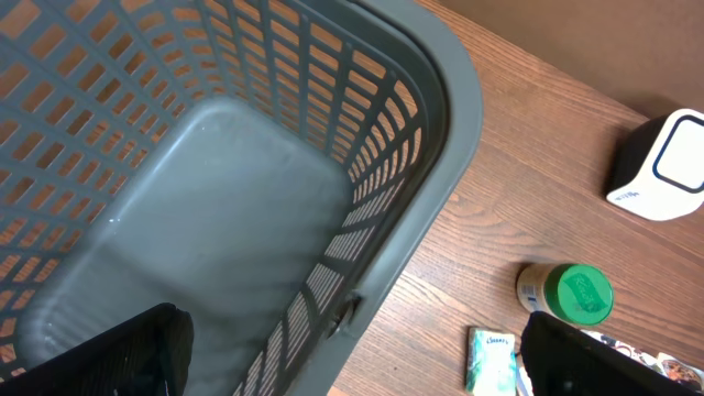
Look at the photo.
(1) What is the vertical displacement of the grey basket at pixel (x=428, y=143) from the gripper axis in the tool frame in centimetres? Round it.
Solution: up by 1
(2) Right or left: which way to slide the gripper toward the green-lidded jar at pixel (x=572, y=292)?
Solution: right
(3) Depth of the green-lidded jar at pixel (x=572, y=292) from the viewer in centimetres? Round it.
Solution: 38
(4) Test item: indicate whether the grey basket at pixel (x=428, y=143) is located left or right of the gripper.
Solution: right
(5) fingertips to the grey basket at pixel (x=428, y=143), forward component along the approach axis only in centimetres? Round it.
Solution: 13
